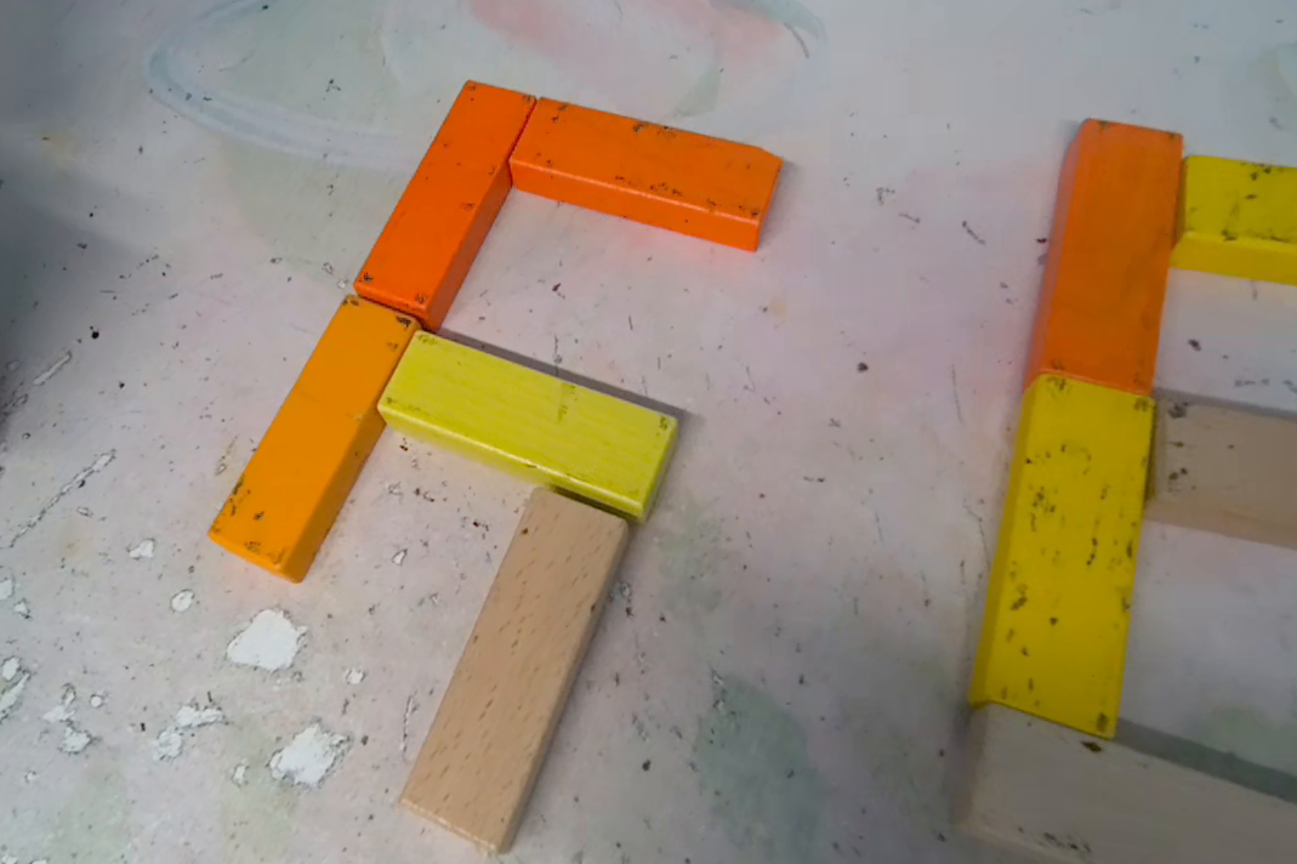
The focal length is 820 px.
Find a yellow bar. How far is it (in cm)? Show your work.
Pixel: (1048, 663)
Endpoints: (1041, 717), (1098, 385)
Size in pixels = sqrt((1098 - 1041)^2 + (717 - 385)^2) = 337 px
Real size: about 8.9 cm
Distance = focal length * real size / size in pixels = 820 * 8.9 / 337 = 21.7 cm
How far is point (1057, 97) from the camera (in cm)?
28.2
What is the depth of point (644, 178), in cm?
27.6
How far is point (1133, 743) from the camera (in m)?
0.208
